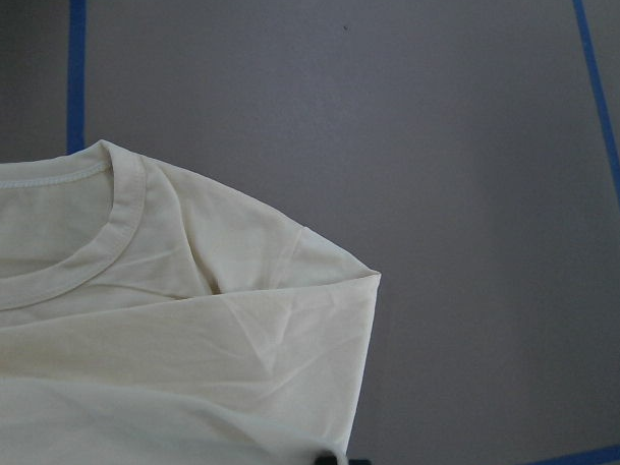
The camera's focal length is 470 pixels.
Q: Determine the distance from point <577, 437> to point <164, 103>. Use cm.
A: approximately 35.8 centimeters
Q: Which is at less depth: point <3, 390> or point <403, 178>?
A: point <3, 390>
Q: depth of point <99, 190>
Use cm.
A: approximately 29.1 centimeters
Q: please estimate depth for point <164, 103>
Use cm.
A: approximately 31.2 centimeters
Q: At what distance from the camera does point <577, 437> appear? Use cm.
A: approximately 32.1 centimeters
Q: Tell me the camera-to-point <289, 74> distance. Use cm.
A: approximately 33.7 centimeters
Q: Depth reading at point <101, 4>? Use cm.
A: approximately 31.8 centimeters
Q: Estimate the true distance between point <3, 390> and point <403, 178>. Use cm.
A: approximately 27.1 centimeters
